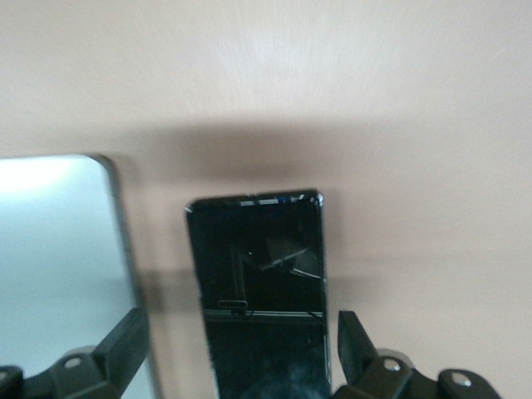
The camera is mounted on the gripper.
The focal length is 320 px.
1. How far are the fingers' ends from the slim black rectangular slab phone at (258,283)? In inches, please.
0.7
